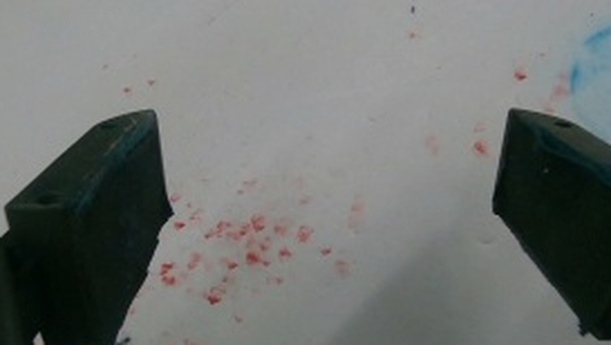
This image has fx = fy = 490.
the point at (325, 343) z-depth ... 5.1in.
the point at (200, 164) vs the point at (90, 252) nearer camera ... The point at (90, 252).
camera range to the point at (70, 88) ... 8.6in.
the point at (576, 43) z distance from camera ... 6.0in.
